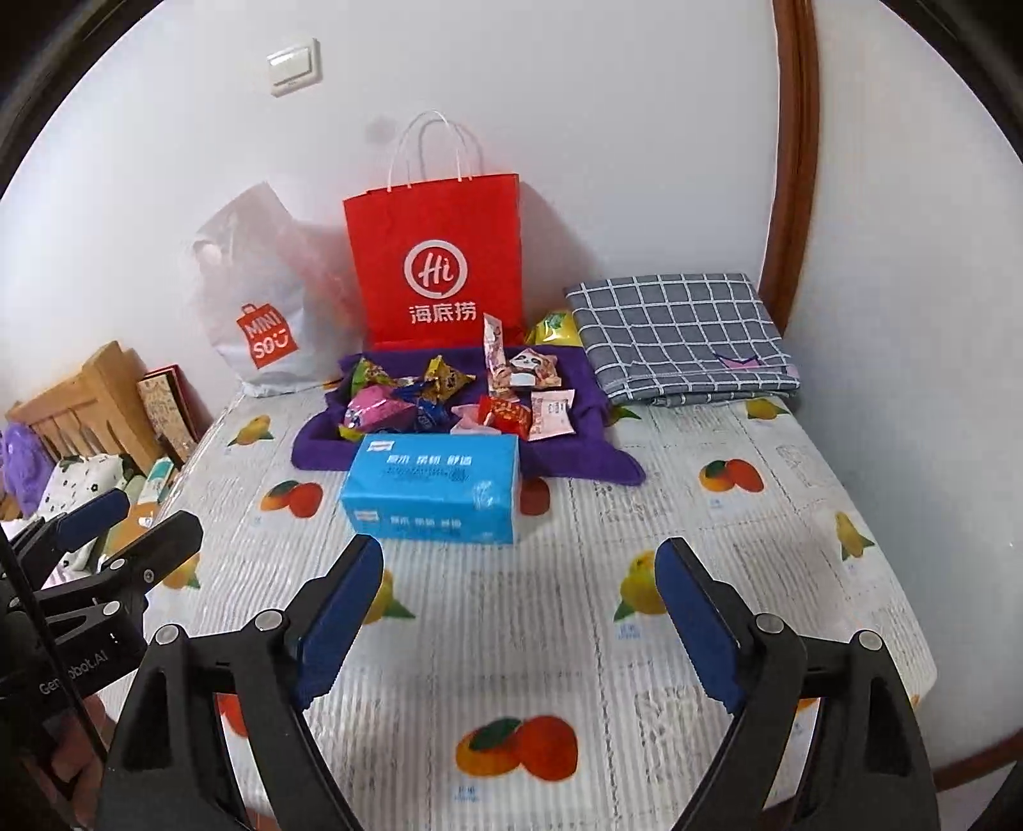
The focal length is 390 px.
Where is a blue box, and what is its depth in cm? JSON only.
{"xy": [417, 486], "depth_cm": 32.0}
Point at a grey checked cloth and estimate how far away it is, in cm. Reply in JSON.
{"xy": [662, 339], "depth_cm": 53.5}
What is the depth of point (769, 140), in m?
0.42
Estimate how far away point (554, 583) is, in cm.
31.0
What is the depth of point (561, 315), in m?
0.57
